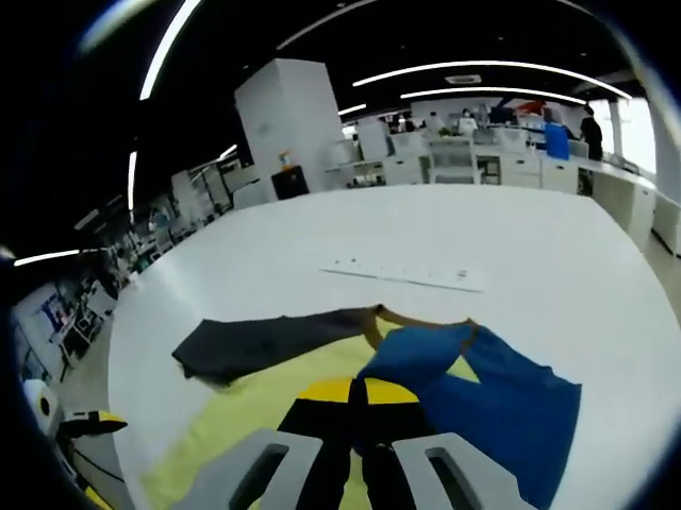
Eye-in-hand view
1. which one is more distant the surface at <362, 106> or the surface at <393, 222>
the surface at <362, 106>
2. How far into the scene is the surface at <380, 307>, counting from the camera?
about 11.6 inches
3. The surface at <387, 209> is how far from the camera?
about 24.8 inches
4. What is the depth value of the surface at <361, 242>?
about 19.1 inches
